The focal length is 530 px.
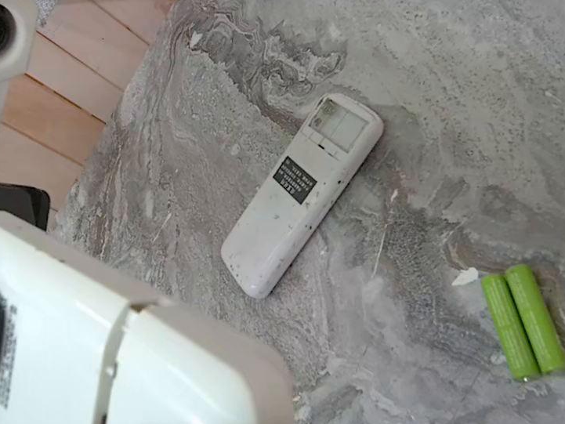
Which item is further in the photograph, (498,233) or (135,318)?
(498,233)

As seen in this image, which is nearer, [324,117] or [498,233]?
[498,233]

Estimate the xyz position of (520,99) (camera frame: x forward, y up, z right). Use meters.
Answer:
(0.288, 0.055, 0.119)

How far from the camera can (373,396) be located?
0.920ft

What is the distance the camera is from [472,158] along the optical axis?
29.3cm

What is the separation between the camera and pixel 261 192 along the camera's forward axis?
1.201 ft

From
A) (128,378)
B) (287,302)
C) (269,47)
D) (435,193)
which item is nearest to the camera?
(128,378)

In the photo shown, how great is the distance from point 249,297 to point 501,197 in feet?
0.55

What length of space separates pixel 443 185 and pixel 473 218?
25 mm

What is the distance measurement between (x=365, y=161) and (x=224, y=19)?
0.26 meters

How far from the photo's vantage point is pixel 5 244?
13.8 centimetres

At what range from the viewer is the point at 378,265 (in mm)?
306

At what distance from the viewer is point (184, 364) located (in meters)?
0.10

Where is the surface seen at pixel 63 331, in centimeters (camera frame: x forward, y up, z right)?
(11.5, -2.5, -5.0)

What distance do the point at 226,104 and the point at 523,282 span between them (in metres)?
0.29

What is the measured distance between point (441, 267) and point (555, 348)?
6.4cm

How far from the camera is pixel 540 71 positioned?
0.940 ft

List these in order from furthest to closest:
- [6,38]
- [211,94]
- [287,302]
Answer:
[211,94], [287,302], [6,38]

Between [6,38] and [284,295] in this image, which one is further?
[284,295]

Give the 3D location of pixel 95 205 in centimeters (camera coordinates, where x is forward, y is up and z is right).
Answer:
(56.7, 0.7, -21.3)

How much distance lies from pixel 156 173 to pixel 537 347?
1.182 feet

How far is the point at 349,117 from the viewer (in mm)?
343

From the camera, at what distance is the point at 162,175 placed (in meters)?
0.49
